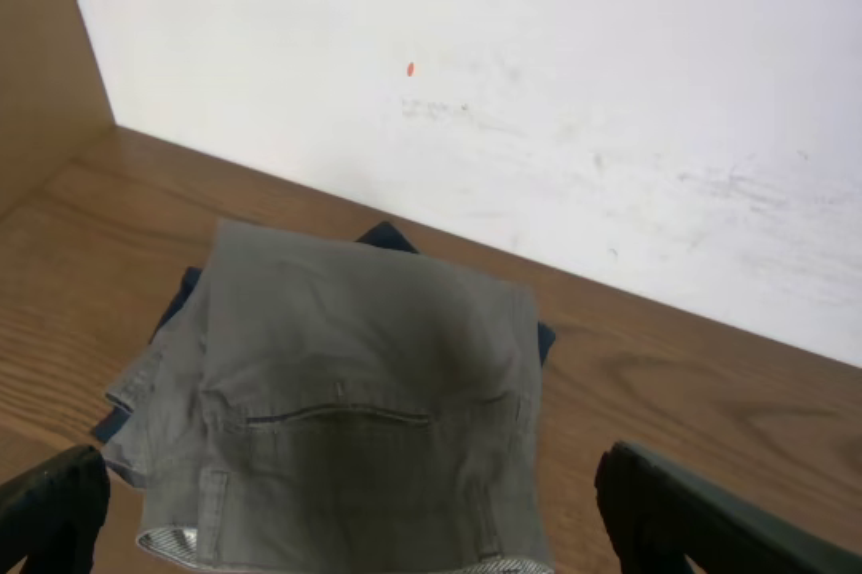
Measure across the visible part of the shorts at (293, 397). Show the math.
Actual size: about 30.1 cm
Edge pixels: (109, 397), (540, 397)
Apparent size = 540 - 109 = 431 px
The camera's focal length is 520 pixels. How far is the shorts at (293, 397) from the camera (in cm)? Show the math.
Distance from the camera = focal length * actual size / apparent size = 520 * 30.1 / 431 = 36.3 cm
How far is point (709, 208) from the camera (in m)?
0.436
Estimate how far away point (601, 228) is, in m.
0.490
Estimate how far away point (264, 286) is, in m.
0.393
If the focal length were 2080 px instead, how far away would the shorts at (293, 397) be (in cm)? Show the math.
Distance from the camera = focal length * actual size / apparent size = 2080 * 30.1 / 431 = 145.3 cm
